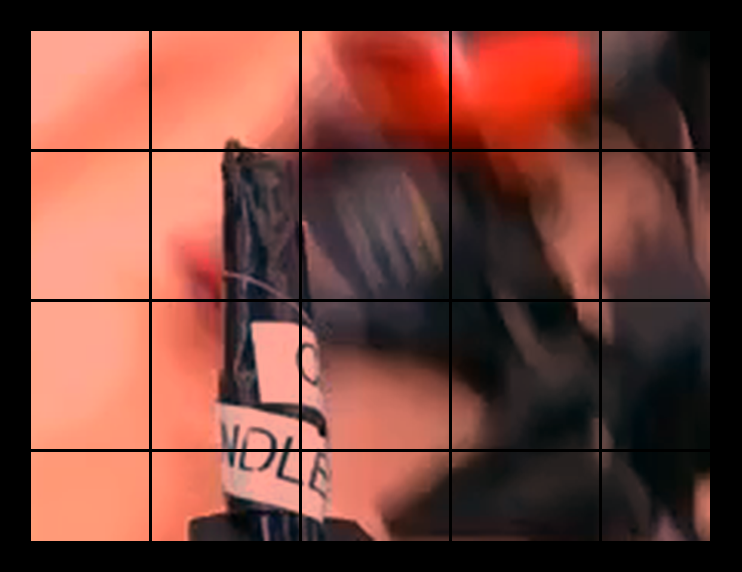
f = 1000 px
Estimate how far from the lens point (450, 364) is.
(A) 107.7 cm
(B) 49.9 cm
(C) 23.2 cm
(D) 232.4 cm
(B)
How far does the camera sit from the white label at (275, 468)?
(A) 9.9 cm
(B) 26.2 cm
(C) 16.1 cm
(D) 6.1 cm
(A)
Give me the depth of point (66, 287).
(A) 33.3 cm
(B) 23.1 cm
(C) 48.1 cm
(C)
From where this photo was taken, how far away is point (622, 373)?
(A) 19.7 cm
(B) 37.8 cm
(B)
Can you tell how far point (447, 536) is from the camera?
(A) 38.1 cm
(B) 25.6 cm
(A)
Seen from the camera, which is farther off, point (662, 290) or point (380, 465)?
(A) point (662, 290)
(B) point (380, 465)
(B)
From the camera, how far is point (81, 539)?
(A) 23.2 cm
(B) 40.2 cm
(B)
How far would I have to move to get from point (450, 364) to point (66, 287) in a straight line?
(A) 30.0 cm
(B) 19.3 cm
(B)
